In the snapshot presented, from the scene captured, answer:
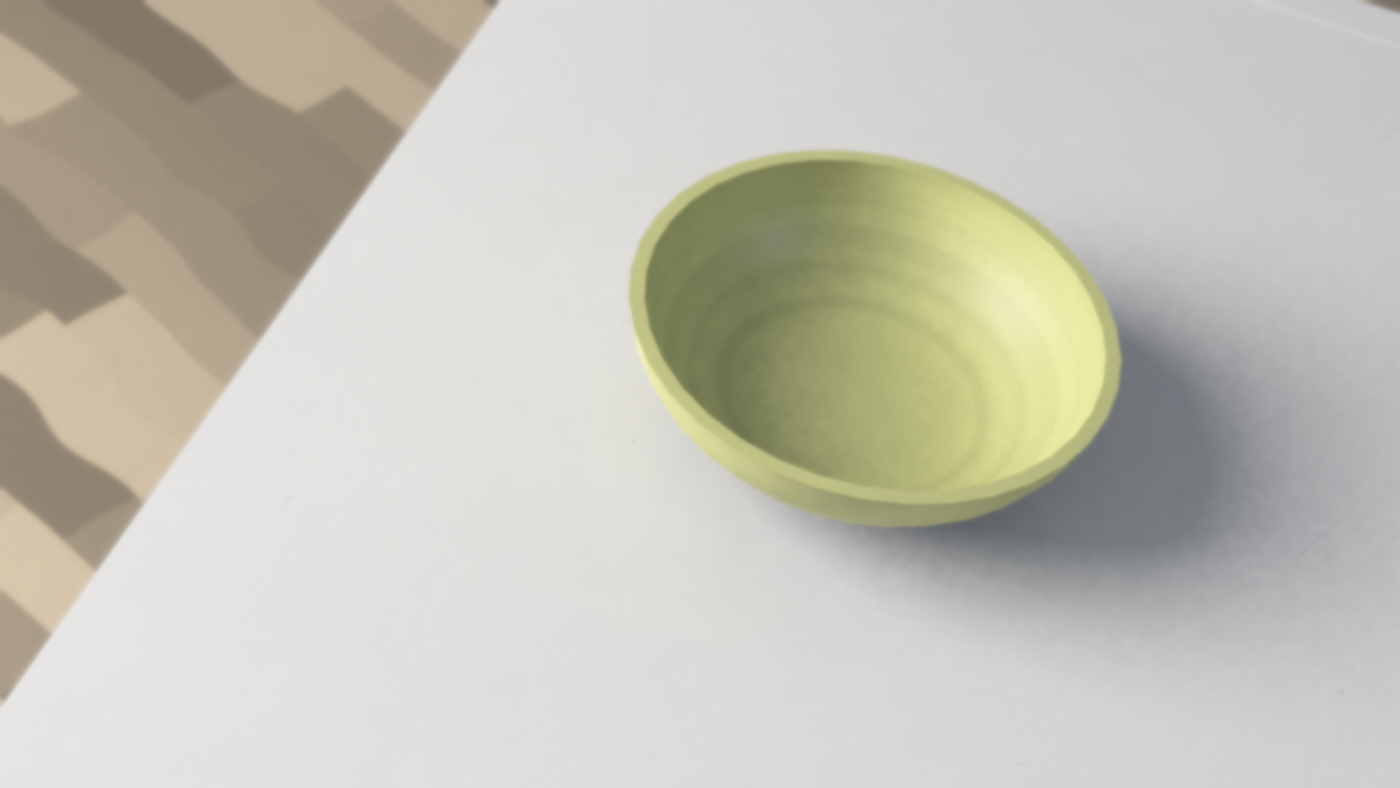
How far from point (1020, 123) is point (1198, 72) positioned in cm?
5.4

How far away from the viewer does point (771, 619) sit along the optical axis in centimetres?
41.9

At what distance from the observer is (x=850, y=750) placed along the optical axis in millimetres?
402

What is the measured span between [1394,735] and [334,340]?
0.699 ft

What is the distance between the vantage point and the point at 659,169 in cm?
50.0

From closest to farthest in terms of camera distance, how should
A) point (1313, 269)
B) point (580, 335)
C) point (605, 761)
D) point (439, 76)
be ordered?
point (605, 761) → point (580, 335) → point (1313, 269) → point (439, 76)

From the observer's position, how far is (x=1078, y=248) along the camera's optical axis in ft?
1.65

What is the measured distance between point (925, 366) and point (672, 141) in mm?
84

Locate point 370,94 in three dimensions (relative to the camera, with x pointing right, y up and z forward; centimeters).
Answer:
(-18.4, 16.7, 128.8)

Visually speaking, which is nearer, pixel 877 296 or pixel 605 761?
pixel 605 761

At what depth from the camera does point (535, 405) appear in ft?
1.47

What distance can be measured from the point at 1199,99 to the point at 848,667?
0.20 metres

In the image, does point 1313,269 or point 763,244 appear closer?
point 763,244

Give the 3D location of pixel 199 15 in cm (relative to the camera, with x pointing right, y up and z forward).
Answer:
(-28.5, 21.5, 131.4)

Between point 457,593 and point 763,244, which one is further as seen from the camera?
point 763,244

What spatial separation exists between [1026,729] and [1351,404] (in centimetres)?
12.0

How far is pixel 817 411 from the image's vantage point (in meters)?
0.45

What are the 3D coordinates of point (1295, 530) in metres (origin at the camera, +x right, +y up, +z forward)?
(0.117, -0.027, 0.454)

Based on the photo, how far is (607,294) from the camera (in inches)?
18.56

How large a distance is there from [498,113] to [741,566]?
13.3cm

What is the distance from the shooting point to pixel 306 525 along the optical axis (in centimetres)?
41.9

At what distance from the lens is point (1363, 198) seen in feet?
1.74

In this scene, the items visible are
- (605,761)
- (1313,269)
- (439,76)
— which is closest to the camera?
(605,761)
